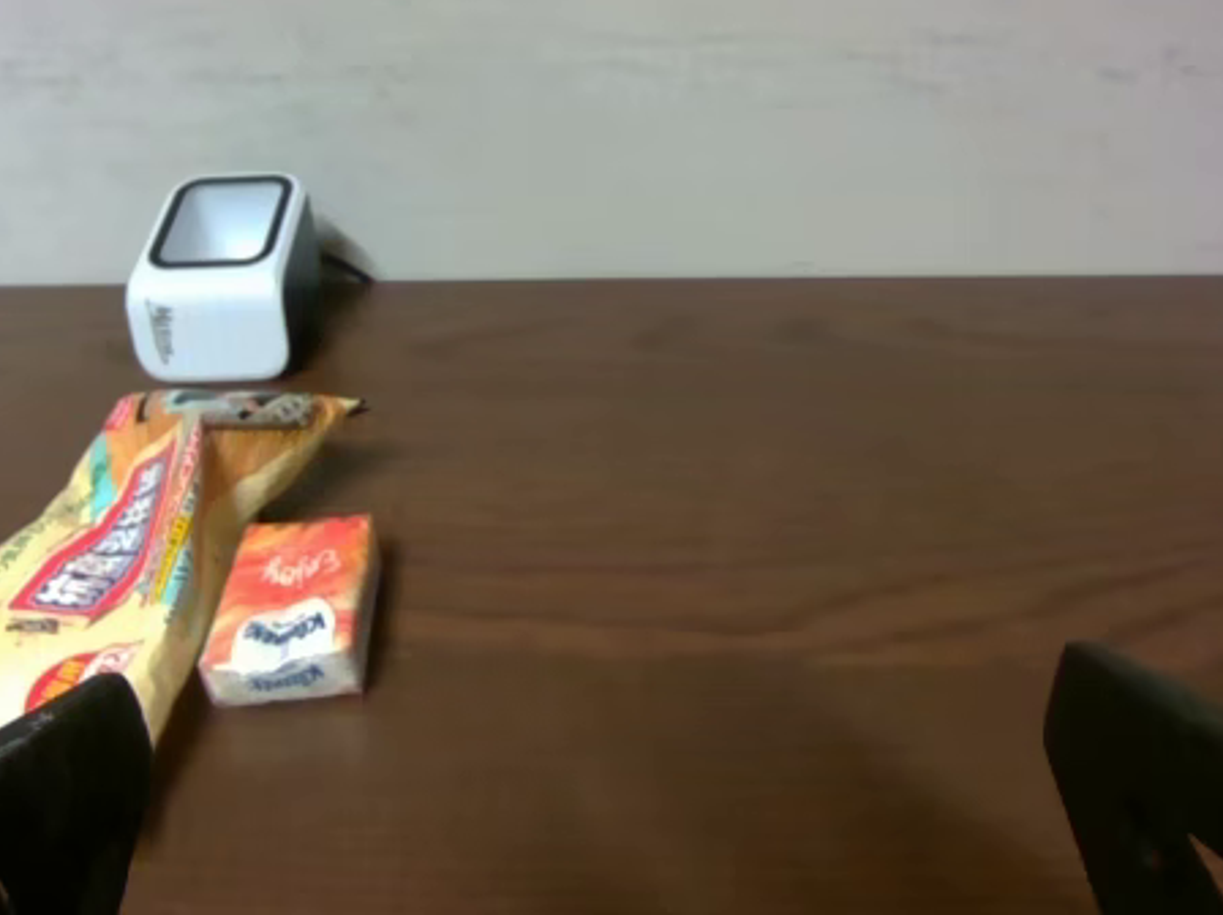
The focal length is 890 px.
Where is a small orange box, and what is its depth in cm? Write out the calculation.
Position in the image: (287, 652)
Edges: (217, 618), (371, 603)
Span in pixels = √((371 - 217)² + (618 - 603)²) = 155 px
Physical span ≈ 5.3 cm
Distance from the camera = focal length × physical span / span in pixels = 890 × 5.3 / 155 = 30.4 cm
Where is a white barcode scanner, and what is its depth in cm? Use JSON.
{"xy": [224, 276], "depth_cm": 47.6}
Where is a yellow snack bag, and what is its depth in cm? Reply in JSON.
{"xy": [85, 600], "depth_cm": 30.1}
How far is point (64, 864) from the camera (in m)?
0.080
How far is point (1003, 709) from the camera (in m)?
0.288
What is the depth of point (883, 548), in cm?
35.9
